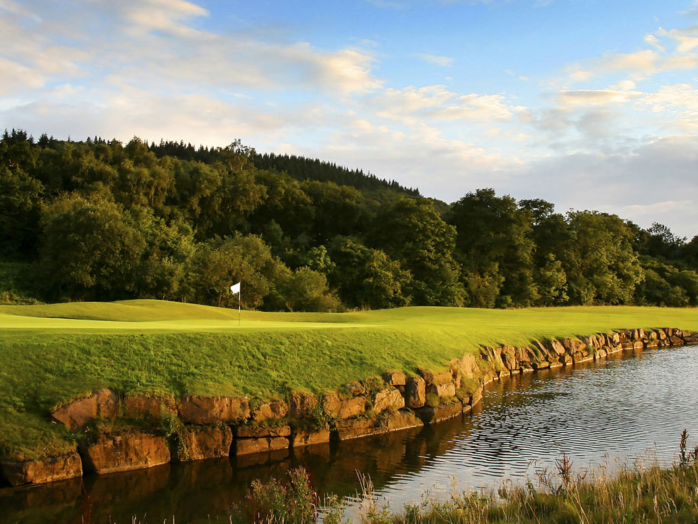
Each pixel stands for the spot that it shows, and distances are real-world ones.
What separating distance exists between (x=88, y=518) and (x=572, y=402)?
1295 cm

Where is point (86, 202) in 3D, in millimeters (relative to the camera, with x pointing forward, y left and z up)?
(45973, 16933, 3846)

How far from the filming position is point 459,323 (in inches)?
1206

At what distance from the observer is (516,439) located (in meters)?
14.6

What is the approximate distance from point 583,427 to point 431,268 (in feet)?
134

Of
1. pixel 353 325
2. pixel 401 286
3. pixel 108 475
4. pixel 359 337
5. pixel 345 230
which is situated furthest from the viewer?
pixel 345 230

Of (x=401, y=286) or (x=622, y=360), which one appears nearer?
(x=622, y=360)

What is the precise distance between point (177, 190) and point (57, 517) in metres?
55.9

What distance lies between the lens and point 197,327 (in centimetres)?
1859

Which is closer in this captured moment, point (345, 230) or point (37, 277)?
point (37, 277)

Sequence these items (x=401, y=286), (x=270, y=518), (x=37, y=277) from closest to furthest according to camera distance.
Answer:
(x=270, y=518), (x=37, y=277), (x=401, y=286)

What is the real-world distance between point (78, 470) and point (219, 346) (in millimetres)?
4650

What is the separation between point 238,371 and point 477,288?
46147 mm

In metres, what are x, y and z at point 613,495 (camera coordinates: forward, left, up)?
(8.07, -2.96, -2.62)

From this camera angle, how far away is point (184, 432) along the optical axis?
42.1 feet

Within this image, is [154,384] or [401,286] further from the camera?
[401,286]

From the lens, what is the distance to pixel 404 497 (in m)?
10.8

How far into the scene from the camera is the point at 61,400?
1230 centimetres

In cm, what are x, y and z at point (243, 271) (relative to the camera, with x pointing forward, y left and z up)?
(4094, 603, -52)

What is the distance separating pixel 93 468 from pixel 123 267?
3167cm

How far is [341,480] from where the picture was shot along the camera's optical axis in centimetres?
1182

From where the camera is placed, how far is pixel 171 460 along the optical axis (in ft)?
40.9

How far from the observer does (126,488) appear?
1111cm
